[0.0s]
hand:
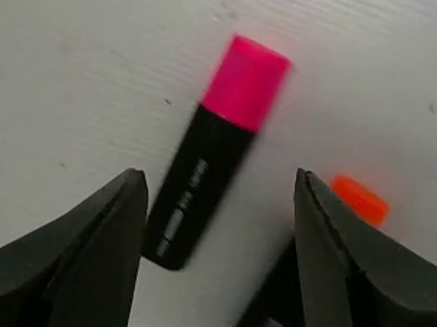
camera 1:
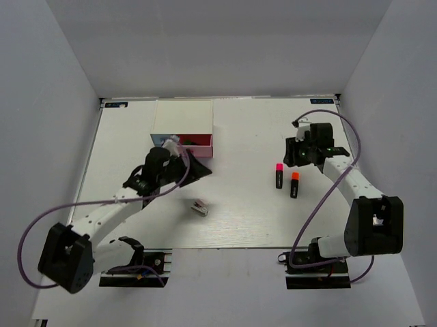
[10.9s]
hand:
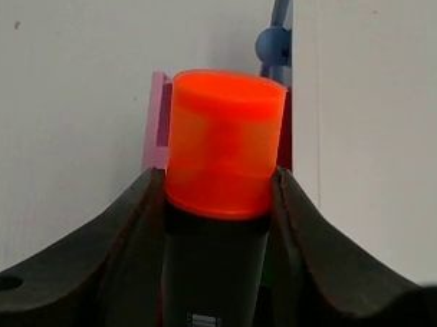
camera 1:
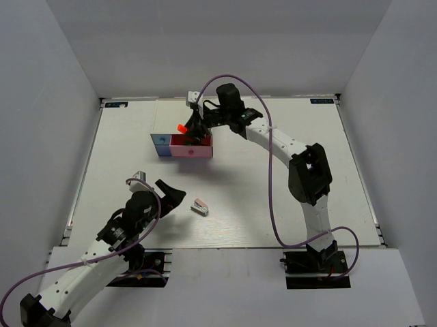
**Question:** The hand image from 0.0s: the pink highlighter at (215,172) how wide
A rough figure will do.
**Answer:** It's about 27mm across.

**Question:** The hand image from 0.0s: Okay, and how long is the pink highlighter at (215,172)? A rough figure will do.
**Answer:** I'd put the pink highlighter at (215,172) at 105mm.

